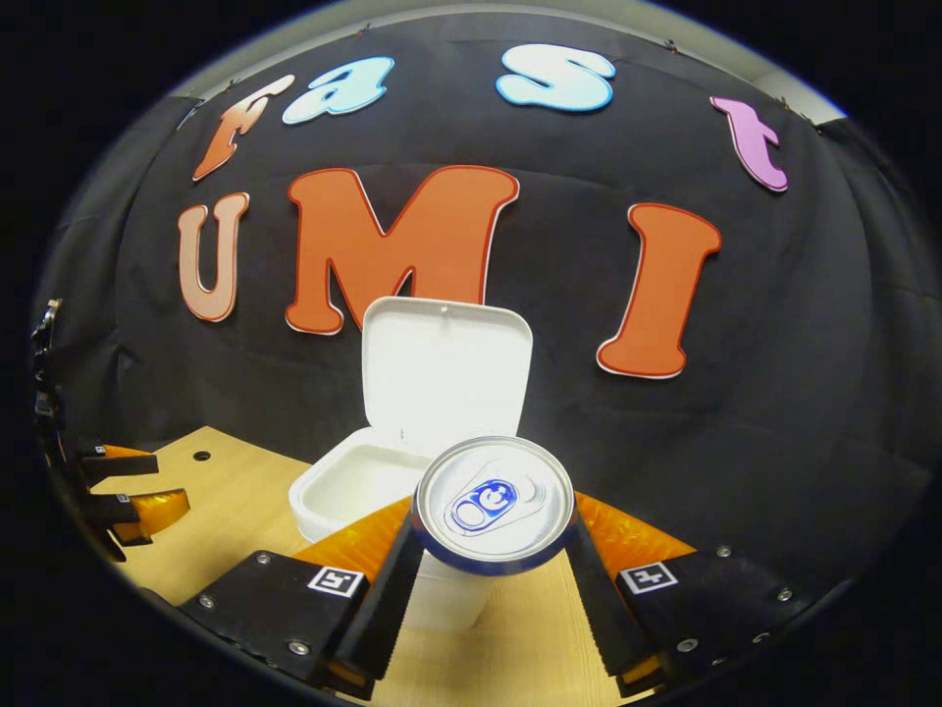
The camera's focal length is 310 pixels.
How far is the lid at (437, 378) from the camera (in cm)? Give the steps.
Physical size ≈ 18.5 cm
Opposite edges: (363, 370), (525, 388)
Apparent size = √((525 - 363)² + (388 - 370)²) = 163 px
Distance = focal length · physical size / apparent size = 310 · 18.5 / 163 = 35.2 cm
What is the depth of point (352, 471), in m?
0.320
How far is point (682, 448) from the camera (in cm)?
51.1
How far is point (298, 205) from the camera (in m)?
0.348
